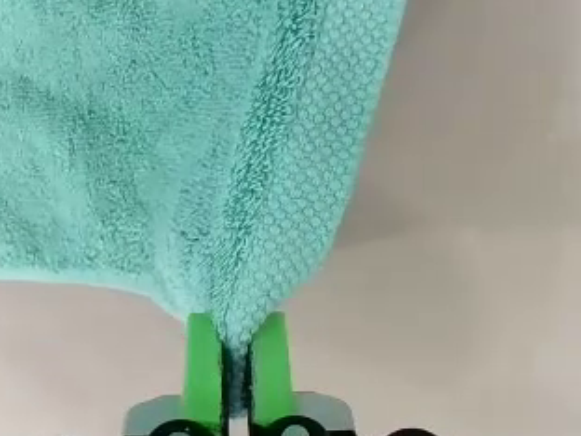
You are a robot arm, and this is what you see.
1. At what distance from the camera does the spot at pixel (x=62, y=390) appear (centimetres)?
28.7
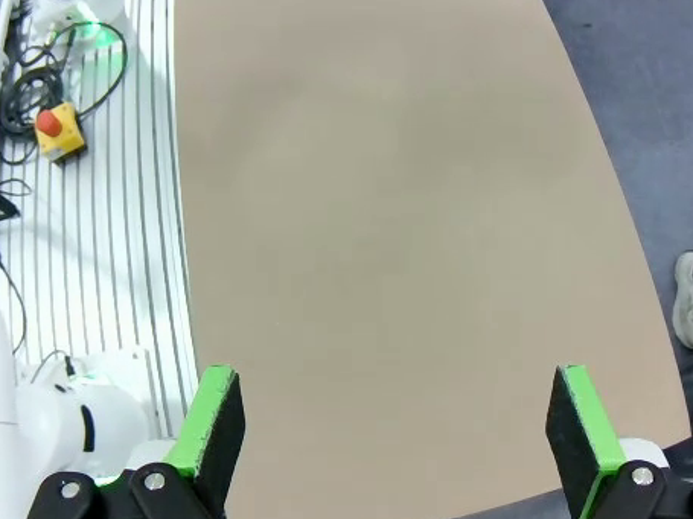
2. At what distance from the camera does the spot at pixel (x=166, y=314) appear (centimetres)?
81.3
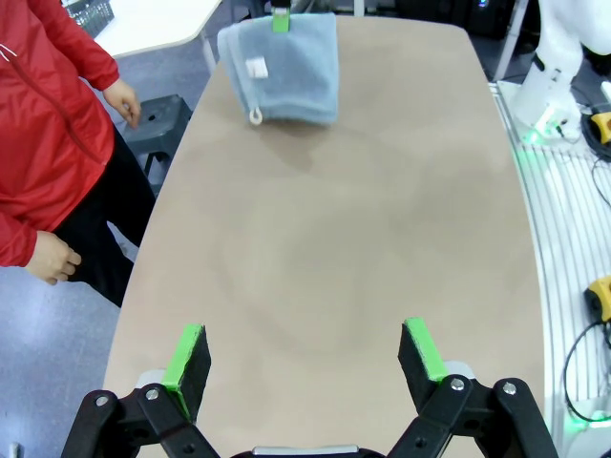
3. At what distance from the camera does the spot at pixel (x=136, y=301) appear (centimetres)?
45.8
